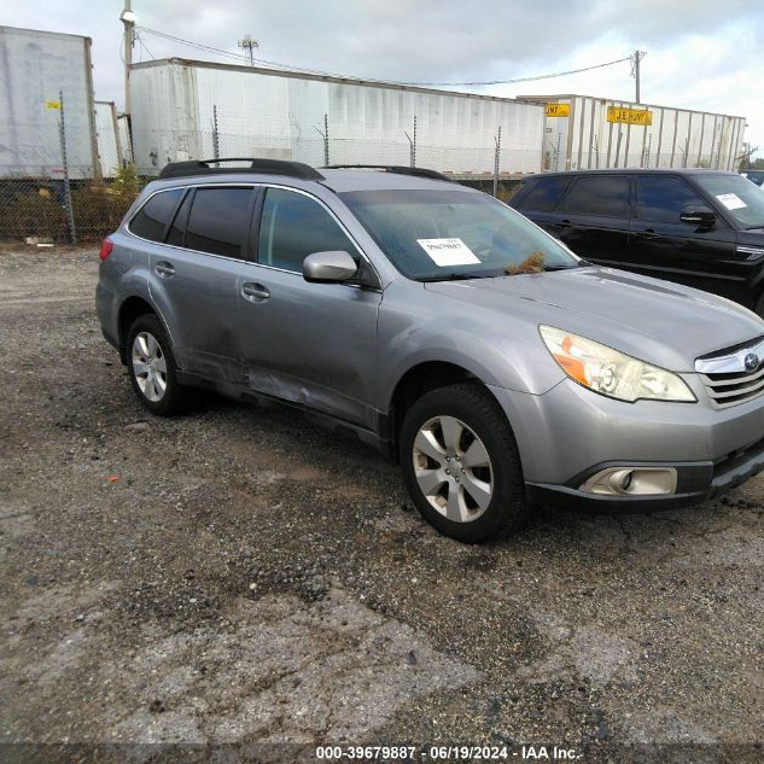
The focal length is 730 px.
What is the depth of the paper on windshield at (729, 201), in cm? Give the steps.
Edges: (716, 195), (747, 207)
Actual size ≈ 32.8 cm
Size in pixels = √((747 - 716)² + (207 - 195)²) = 33 px
Distance = focal length · actual size / size in pixels = 730 · 32.8 / 33 = 725.6 cm
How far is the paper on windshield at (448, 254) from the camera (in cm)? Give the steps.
Edges: (417, 240), (480, 263)
Actual size ≈ 35.3 cm
Size in pixels = √((480 - 417)² + (263 - 240)²) = 67 px
Distance = focal length · actual size / size in pixels = 730 · 35.3 / 67 = 384.6 cm
